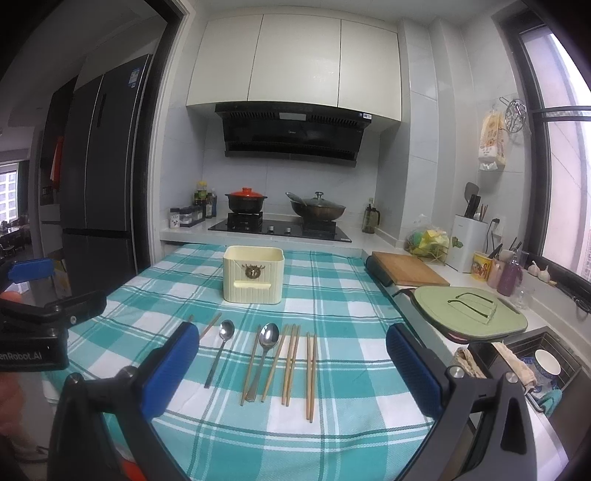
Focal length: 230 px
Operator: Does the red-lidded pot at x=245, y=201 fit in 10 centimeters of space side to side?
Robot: Nope
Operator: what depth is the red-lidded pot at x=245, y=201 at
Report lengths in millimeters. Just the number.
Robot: 1204
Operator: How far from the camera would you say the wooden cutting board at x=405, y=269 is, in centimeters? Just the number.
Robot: 72
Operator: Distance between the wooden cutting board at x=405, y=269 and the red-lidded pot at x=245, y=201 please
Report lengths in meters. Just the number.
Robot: 0.88
